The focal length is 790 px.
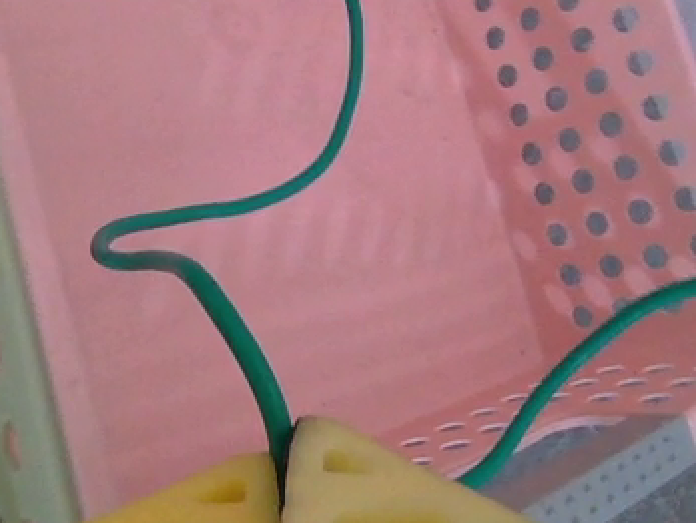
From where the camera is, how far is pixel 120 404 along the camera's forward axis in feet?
0.643

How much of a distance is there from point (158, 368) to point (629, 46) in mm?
174

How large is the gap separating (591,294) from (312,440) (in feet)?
0.687

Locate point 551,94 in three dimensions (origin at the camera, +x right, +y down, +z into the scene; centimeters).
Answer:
(7.0, -5.8, 27.3)

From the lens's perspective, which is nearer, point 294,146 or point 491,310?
point 294,146

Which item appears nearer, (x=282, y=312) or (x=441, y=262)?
(x=282, y=312)

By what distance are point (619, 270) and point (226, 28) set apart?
15.1 cm

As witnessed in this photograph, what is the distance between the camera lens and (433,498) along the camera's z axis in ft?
0.241

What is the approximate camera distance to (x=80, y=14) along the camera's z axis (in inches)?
8.14

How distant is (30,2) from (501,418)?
18.0cm

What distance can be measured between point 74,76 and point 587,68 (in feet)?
0.539

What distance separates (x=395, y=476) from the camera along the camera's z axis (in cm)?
7.7

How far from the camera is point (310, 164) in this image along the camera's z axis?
24.6cm

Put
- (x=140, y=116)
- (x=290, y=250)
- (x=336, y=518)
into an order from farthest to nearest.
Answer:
(x=290, y=250)
(x=140, y=116)
(x=336, y=518)

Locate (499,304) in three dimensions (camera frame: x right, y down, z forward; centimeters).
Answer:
(5.3, 1.4, 28.5)

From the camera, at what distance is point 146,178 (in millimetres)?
211

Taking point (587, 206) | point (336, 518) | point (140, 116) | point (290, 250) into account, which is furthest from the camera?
point (587, 206)

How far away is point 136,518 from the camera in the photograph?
0.073m

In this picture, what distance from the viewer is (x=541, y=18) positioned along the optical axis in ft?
0.888

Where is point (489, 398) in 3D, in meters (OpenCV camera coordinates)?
(0.045, 0.044, 0.266)

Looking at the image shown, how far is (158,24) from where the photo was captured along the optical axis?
221 millimetres

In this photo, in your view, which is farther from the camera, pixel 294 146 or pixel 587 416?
pixel 294 146

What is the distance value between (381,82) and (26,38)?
123mm
